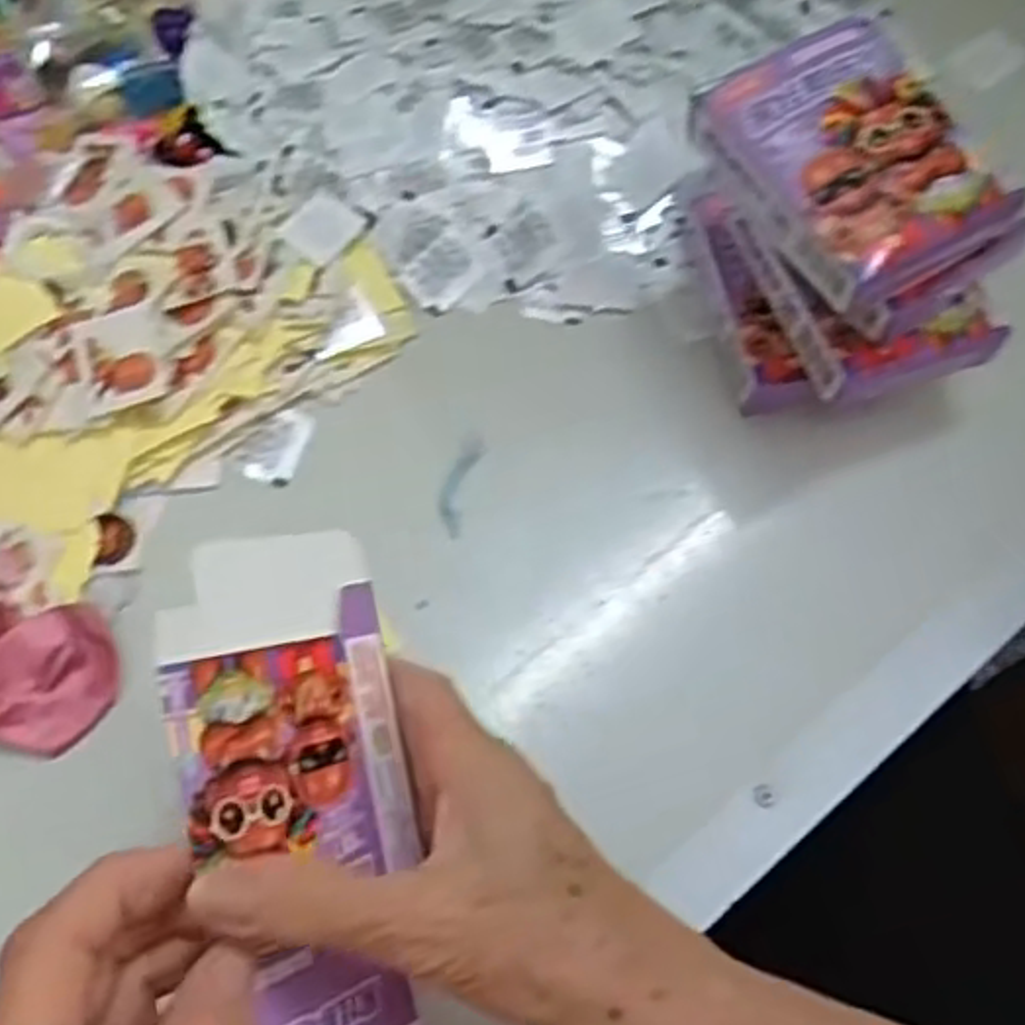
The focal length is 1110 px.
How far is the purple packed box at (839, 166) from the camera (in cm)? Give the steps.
Edge pixels: (766, 55), (938, 272)
Real size ~ 9.2 cm
Apparent size = sqrt((938 - 766)**2 + (272 - 55)**2) = 277 px
Distance = focal length * real size / apparent size = 1110 * 9.2 / 277 = 36.9 cm
